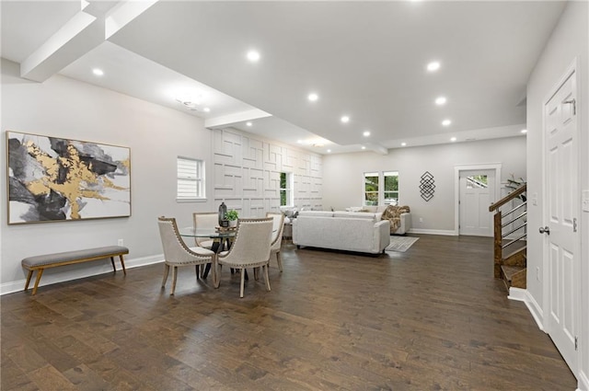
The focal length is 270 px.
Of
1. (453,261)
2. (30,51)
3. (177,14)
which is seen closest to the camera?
(177,14)

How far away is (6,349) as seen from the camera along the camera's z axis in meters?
2.11

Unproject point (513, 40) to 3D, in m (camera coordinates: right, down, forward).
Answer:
(1.97, -1.39, 2.45)

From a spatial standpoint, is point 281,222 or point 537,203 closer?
point 537,203

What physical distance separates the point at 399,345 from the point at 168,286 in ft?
9.47

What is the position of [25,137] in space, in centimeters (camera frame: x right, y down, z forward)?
(-344, -74, 347)

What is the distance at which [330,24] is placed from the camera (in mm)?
2270

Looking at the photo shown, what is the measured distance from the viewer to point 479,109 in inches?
173

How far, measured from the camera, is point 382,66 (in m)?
3.00

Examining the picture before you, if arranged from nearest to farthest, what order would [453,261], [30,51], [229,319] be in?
[229,319] < [30,51] < [453,261]

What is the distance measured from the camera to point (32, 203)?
353 centimetres

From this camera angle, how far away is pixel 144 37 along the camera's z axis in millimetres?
2412

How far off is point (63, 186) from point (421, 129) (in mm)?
6306

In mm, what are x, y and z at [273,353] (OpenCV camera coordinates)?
(-154, 1178, 2023)

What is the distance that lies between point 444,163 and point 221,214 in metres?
7.40

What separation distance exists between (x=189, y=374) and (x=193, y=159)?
463 cm

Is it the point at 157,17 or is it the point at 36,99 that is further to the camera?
the point at 36,99

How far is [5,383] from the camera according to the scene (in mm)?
1717

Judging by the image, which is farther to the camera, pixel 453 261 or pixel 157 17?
pixel 453 261

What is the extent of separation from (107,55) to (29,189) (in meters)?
2.00

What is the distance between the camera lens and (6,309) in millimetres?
2850

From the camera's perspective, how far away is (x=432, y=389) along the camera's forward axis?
1.62 m

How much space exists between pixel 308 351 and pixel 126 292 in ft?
8.47
